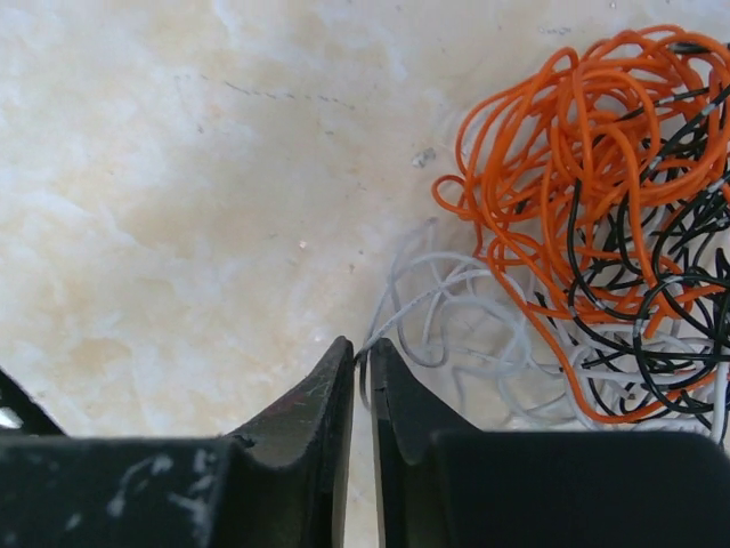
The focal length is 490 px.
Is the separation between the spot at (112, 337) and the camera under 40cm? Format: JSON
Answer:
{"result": true}
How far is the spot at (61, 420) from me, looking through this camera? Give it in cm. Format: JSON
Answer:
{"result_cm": 18.7}
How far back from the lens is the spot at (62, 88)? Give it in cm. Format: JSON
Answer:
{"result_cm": 19.0}
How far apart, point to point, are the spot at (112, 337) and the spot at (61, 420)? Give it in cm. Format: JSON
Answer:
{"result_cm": 3.8}
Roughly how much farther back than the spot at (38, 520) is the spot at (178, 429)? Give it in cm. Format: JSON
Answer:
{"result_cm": 15.2}
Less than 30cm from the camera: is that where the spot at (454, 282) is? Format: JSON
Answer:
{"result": true}
